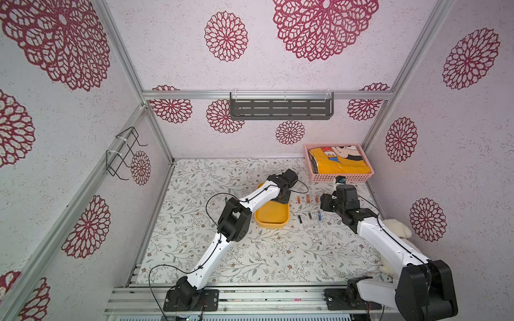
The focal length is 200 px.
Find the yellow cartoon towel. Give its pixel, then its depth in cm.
(340, 159), 113.2 cm
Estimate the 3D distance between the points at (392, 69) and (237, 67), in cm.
68.9
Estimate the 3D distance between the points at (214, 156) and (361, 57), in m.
0.91
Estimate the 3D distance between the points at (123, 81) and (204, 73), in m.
0.34
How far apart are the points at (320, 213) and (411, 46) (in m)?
0.81
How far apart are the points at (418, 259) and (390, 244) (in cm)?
6.0
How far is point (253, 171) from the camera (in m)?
1.18
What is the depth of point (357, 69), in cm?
88.8
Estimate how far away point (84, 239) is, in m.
0.65
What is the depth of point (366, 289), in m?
0.62
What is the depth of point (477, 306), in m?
0.61
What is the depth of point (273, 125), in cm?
111.7
